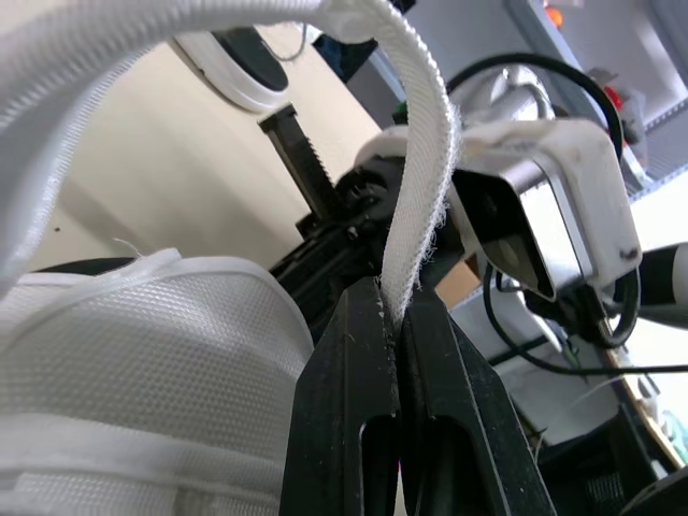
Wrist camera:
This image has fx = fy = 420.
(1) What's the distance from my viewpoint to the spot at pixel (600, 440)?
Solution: About 16.7 inches.
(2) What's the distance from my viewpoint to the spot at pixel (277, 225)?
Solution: About 10.1 inches.
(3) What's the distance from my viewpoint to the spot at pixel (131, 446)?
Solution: About 3.1 inches.
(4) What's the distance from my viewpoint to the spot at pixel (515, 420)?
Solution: About 2.4 inches.
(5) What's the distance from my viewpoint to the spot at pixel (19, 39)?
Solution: About 2.5 inches.
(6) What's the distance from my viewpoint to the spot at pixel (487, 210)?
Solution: About 4.8 inches.
